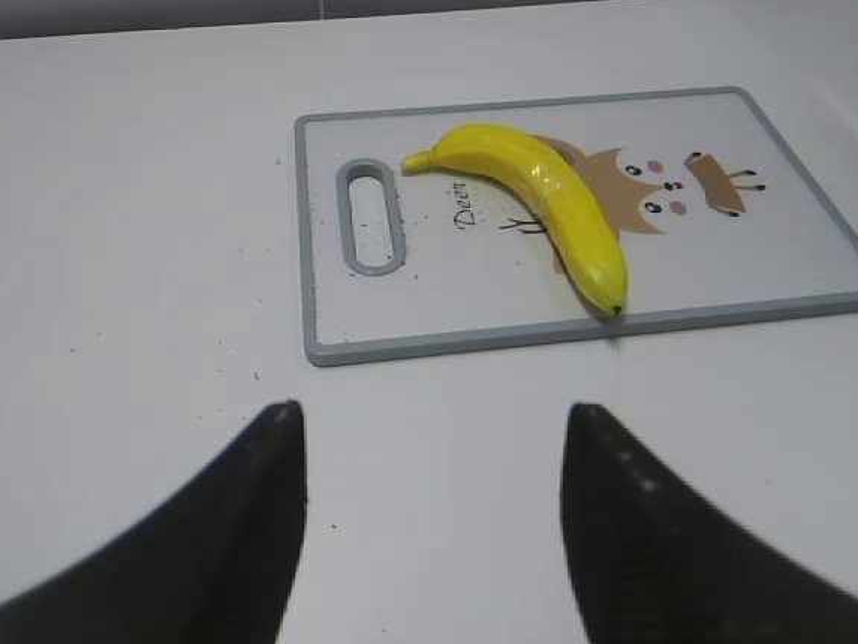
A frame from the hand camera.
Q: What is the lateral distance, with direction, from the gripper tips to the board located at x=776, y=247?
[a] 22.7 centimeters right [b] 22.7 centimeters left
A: a
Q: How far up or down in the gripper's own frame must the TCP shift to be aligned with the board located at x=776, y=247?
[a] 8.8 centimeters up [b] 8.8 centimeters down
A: b
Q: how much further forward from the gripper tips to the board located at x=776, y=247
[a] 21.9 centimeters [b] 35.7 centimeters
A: b
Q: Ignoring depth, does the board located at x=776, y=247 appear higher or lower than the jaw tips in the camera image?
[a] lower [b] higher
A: b
